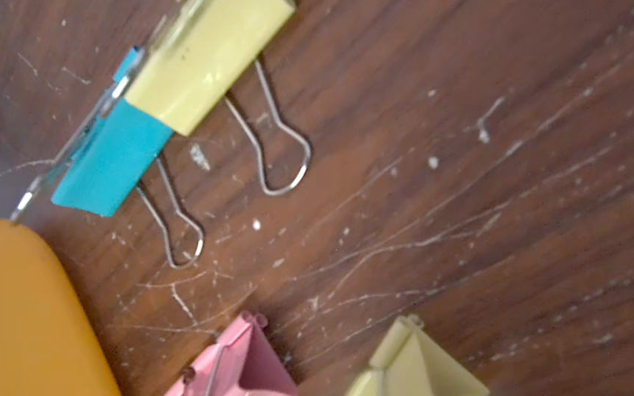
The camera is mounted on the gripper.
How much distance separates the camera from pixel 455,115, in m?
0.116 meters
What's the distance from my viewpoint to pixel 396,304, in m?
0.123 meters
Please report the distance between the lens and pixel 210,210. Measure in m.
0.162 meters
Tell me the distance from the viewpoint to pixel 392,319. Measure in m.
0.124 meters
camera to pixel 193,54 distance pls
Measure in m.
0.144 meters
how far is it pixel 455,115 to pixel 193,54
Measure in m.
0.072 meters
